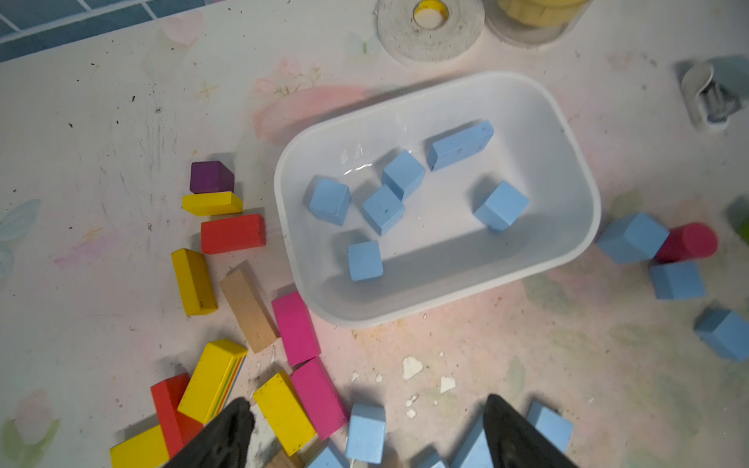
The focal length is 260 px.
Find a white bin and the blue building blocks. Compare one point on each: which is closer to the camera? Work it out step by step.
White bin: pixel (583, 226), depth ≈ 20.1 cm
Blue building blocks: pixel (632, 236), depth ≈ 22.8 cm
Comparison: 20.1 < 22.8
Closer to the camera: white bin
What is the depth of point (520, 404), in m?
0.238
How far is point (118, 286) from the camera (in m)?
0.274
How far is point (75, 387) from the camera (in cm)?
25.8
